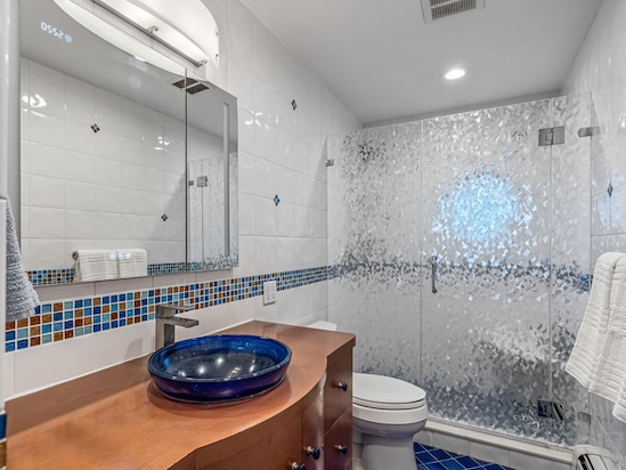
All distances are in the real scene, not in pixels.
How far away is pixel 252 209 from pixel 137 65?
772 mm

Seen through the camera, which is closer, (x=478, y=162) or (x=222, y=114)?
(x=222, y=114)

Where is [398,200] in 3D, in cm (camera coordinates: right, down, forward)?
(56, -23, 240)

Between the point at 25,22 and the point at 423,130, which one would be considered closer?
the point at 25,22

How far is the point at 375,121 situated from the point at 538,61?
1333 mm

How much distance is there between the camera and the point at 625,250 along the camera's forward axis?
1466 mm

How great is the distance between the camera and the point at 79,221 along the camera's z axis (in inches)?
38.8

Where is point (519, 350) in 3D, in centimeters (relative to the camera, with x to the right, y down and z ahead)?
(116, 65, 209)

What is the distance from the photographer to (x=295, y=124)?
2161 mm

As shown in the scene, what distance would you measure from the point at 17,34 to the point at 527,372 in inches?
103

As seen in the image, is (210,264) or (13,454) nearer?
(13,454)

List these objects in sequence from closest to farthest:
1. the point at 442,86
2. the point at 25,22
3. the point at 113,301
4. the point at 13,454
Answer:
the point at 13,454 < the point at 25,22 < the point at 113,301 < the point at 442,86

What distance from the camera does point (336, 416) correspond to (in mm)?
1328

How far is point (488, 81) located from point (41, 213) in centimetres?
277

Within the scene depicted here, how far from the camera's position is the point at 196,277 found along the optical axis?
4.58ft

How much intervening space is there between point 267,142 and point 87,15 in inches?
37.7

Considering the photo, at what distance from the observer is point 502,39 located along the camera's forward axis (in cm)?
207

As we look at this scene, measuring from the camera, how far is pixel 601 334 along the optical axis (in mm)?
1220

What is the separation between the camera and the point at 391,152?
2424 millimetres

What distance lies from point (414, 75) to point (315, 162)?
90 centimetres

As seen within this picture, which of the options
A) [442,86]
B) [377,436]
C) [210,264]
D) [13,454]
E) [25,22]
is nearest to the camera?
[13,454]

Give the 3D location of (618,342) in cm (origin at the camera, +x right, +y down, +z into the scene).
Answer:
(93, 33, 114)

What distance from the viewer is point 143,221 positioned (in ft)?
3.85
